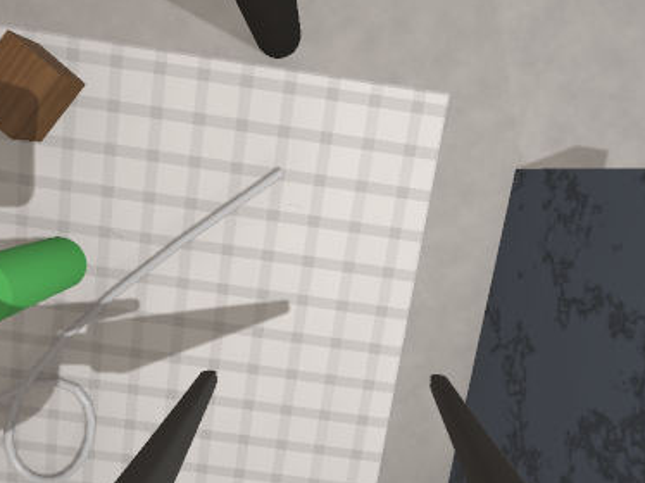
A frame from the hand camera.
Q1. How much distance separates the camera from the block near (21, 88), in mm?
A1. ~185mm

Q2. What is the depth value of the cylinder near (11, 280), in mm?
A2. ~170mm

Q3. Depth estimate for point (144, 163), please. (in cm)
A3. ~21.4cm

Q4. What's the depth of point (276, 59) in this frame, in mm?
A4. ~767mm

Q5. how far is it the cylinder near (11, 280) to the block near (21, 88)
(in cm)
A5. ~9.1cm

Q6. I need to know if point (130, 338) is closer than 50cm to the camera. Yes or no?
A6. yes

